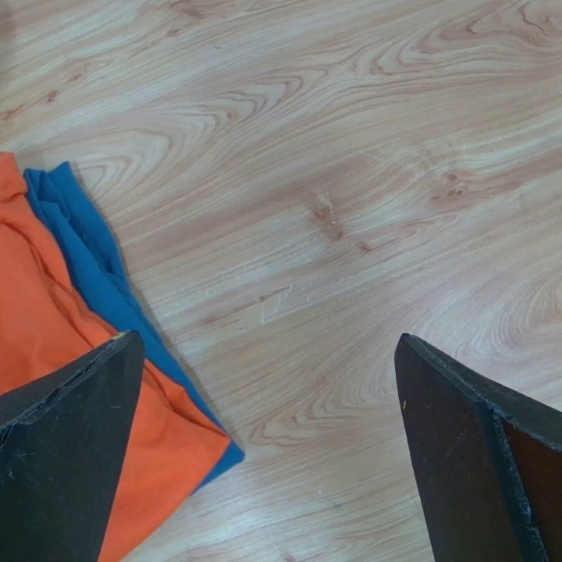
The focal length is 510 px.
Horizontally in the frame, is the blue cloth near 65,209 to the right or left of the hand?
Answer:
left
Would the fingertips stop short of being level with the blue cloth near 65,209 if the gripper moved 7.5 cm the way it points?
Answer:
Yep.
